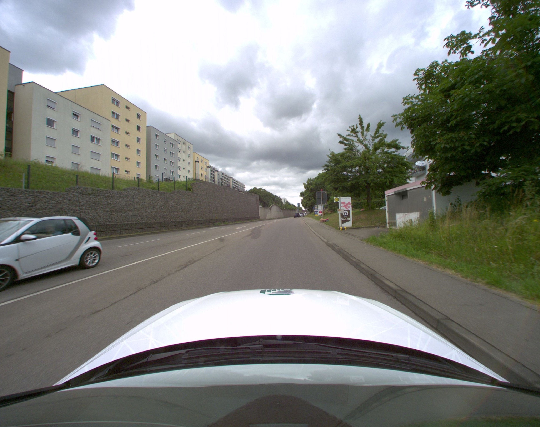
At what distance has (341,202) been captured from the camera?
16511 mm

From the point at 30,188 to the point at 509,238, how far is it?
800 inches

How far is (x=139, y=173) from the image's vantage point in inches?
1719

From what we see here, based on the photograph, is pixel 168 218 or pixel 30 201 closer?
pixel 30 201

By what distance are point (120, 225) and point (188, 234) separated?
492 centimetres

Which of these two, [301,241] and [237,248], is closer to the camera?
[237,248]

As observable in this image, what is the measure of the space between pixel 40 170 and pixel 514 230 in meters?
23.6

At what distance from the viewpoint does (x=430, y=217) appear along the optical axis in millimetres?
7618

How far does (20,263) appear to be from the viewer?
173 inches

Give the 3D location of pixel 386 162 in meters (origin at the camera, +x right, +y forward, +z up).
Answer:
(9.77, 17.49, 4.27)

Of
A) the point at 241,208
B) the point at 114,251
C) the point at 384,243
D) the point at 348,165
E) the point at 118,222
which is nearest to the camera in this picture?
the point at 384,243

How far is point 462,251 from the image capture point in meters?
4.76

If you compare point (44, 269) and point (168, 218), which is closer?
point (44, 269)

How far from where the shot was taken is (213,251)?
805cm

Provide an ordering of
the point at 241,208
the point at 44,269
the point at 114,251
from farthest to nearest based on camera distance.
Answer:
the point at 241,208
the point at 114,251
the point at 44,269

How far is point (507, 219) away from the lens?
4.50 meters

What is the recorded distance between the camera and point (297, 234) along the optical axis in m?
13.7

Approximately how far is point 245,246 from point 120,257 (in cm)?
462

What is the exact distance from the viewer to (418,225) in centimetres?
691

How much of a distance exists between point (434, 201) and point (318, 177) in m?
70.8

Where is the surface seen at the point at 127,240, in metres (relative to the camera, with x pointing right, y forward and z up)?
(-8.98, 12.42, -1.71)

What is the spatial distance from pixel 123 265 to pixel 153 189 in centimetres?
1701

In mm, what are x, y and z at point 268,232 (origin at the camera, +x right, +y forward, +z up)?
(-382, 15437, -1544)
